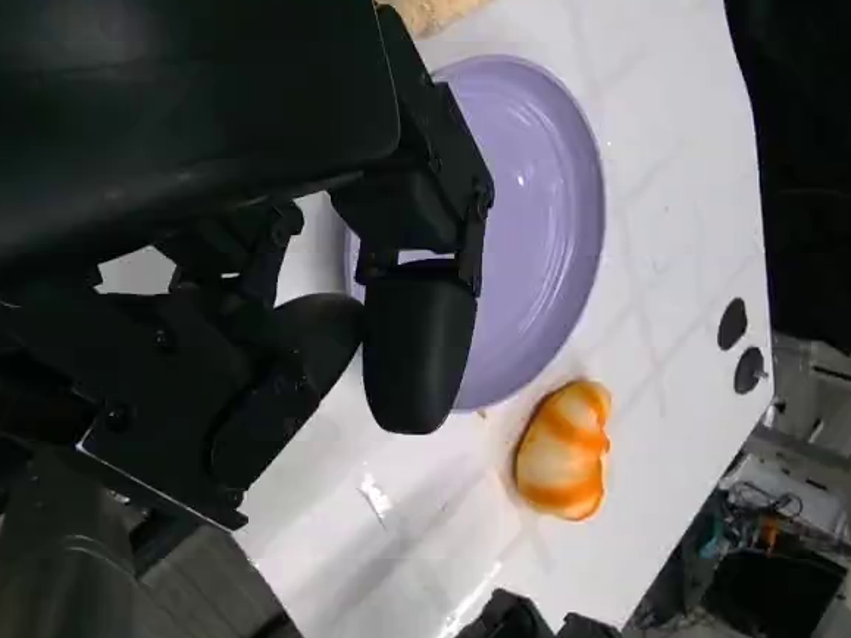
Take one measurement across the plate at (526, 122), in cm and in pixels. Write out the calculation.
Actual span ≈ 19.4 cm
Edges: (515, 57), (534, 377)
Apparent span = √((534 - 515)² + (377 - 57)²) = 321 px
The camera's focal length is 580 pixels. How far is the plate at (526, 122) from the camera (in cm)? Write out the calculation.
Distance from the camera = focal length · actual span / apparent span = 580 · 19.4 / 321 = 35.1 cm
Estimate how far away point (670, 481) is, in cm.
58.9
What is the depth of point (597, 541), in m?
0.522
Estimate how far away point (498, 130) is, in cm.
33.5
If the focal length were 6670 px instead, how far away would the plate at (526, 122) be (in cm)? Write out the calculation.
Distance from the camera = focal length · actual span / apparent span = 6670 · 19.4 / 321 = 403.1 cm
